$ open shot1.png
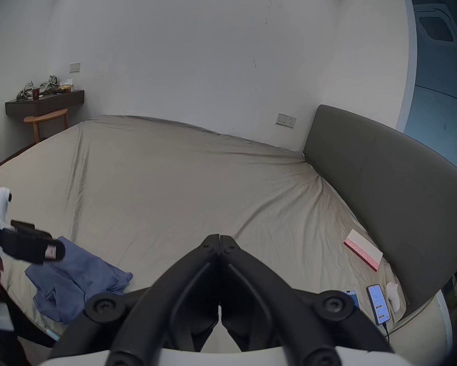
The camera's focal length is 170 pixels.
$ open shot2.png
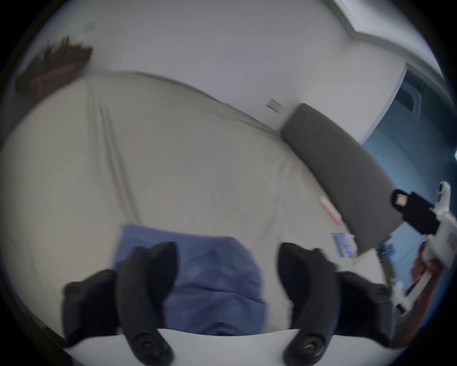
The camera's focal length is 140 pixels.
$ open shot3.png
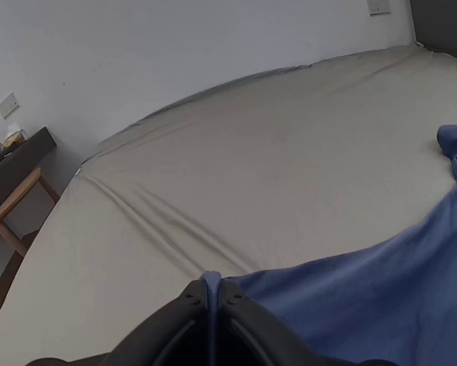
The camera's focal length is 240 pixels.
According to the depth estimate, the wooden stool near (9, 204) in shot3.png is 0.633 m from the camera.
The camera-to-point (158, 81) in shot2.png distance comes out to 0.832 m.
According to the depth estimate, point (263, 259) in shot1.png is 0.455 m from the camera.
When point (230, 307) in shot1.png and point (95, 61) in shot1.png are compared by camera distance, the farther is point (95, 61) in shot1.png.
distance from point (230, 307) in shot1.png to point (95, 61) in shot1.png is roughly 1.928 m
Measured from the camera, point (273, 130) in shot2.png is 1.456 m away.
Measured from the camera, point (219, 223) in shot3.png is 0.403 m away.
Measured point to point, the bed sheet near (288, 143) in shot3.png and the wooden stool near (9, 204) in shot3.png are 0.989 m apart.
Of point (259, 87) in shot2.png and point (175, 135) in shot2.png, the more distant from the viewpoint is point (259, 87) in shot2.png.
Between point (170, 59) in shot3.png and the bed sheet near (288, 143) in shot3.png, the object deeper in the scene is point (170, 59) in shot3.png.
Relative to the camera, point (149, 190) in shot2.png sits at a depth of 0.262 m.
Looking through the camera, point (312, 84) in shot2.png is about 1.073 m away.
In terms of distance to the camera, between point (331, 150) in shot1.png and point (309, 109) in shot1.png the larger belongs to point (309, 109) in shot1.png.
